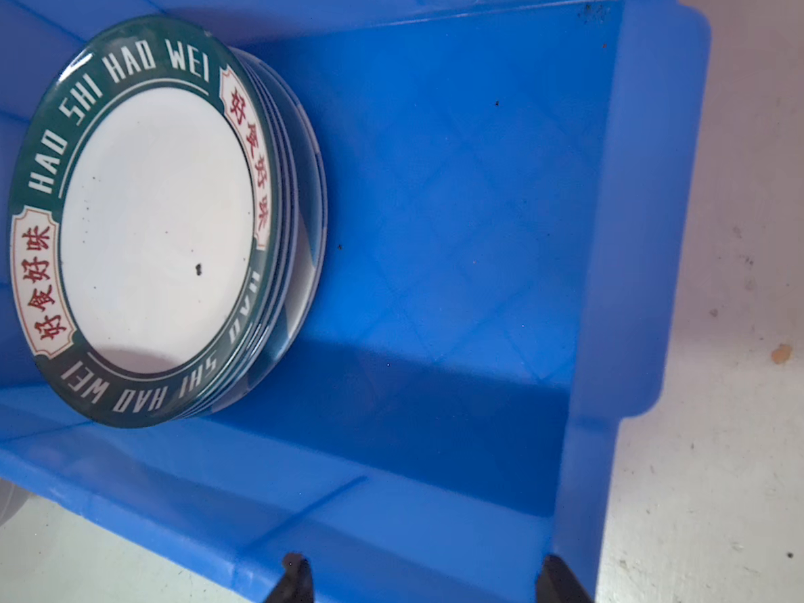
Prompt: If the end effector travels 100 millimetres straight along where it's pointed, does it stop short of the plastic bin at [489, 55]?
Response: Yes.

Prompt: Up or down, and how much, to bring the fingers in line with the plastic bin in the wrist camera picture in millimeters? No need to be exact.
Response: 96 millimetres up.

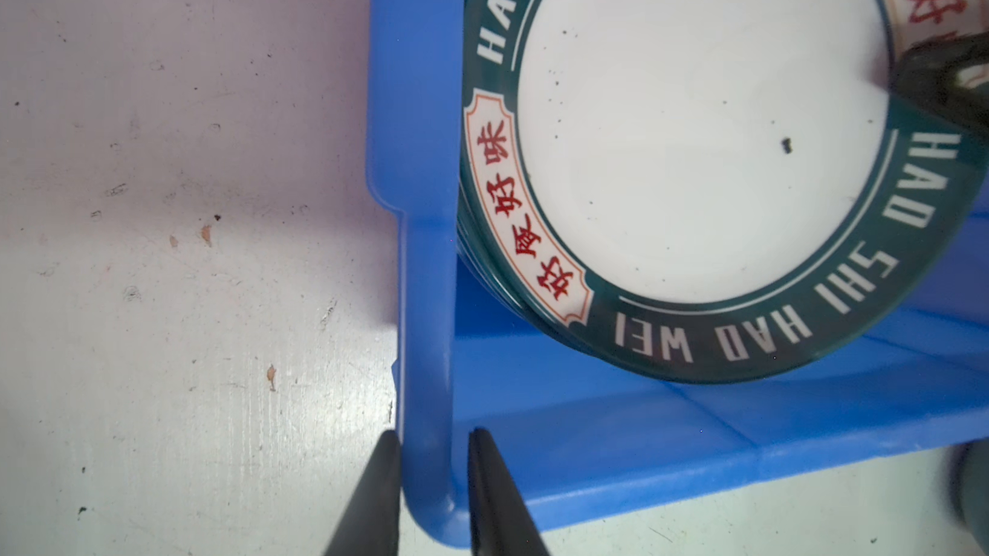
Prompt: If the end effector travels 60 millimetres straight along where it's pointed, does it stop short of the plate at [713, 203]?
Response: Yes.

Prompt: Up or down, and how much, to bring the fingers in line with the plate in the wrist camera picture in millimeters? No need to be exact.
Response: 22 millimetres up.

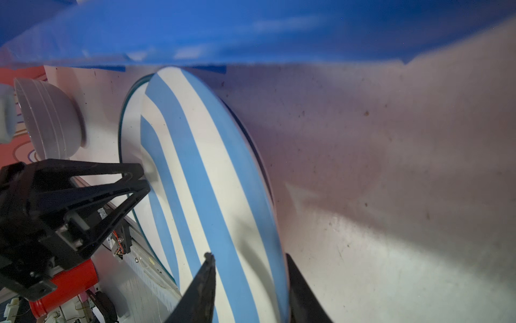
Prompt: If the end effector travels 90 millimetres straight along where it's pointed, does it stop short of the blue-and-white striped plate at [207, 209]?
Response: No.

